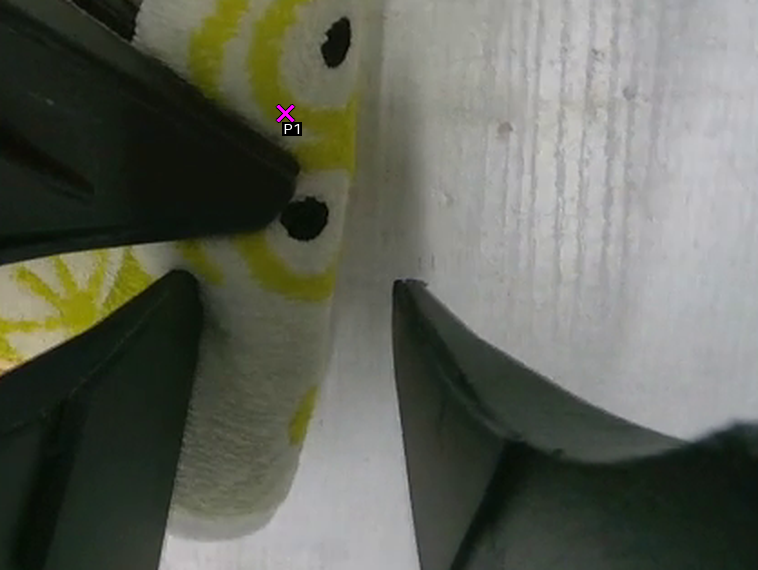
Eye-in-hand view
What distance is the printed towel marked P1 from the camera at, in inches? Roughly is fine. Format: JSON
{"value_in": 5}

